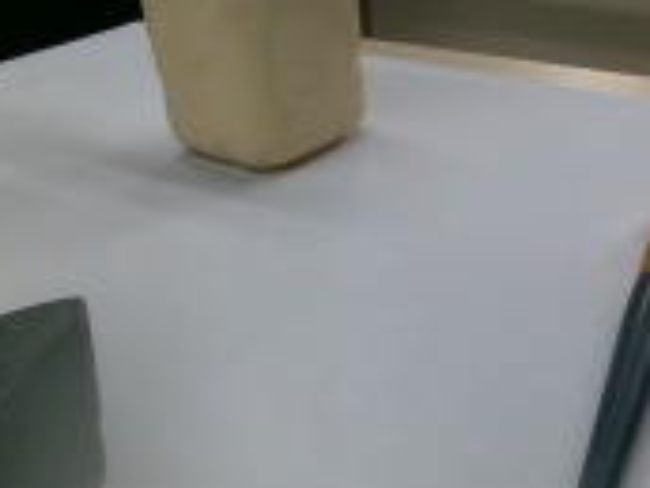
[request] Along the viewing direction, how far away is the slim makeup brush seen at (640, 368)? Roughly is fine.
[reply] 217 millimeters
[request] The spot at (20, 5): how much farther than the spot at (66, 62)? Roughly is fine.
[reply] 283 millimeters
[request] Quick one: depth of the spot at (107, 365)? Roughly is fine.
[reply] 272 millimeters
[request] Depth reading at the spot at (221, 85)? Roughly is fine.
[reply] 379 millimeters
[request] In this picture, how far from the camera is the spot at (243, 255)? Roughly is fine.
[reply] 327 millimeters
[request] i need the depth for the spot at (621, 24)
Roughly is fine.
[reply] 1484 millimeters
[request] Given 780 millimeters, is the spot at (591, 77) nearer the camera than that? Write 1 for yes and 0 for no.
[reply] 1
